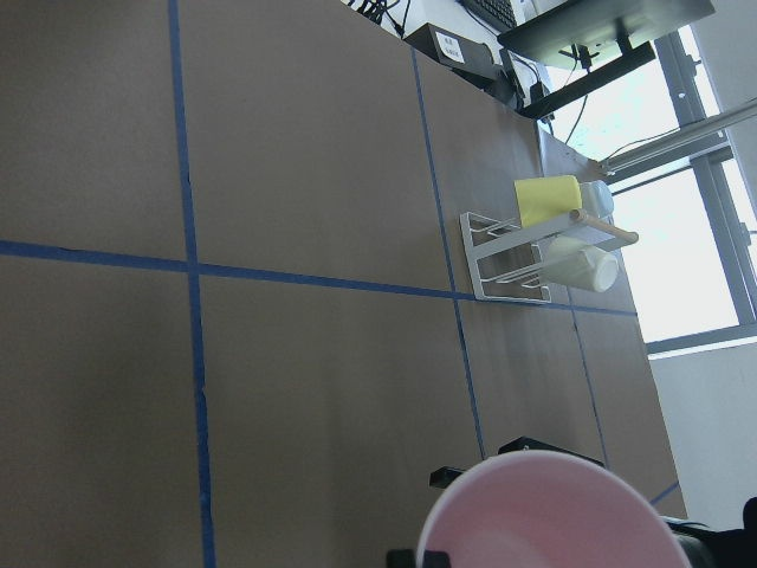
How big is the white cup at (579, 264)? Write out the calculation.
Physical size ≈ 10.0 cm
Opposite edges: (545, 256), (617, 273)
Apparent size = sqrt((617 - 545)^2 + (273 - 256)^2) = 74 px
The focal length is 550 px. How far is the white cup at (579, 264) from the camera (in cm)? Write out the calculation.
Distance = focal length * physical size / apparent size = 550 * 10.0 / 74 = 74.3 cm
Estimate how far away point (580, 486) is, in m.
0.220
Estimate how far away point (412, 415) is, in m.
0.626
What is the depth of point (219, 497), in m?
0.429
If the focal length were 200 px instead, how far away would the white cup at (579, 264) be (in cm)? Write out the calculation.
Distance = focal length * physical size / apparent size = 200 * 10.0 / 74 = 27.0 cm
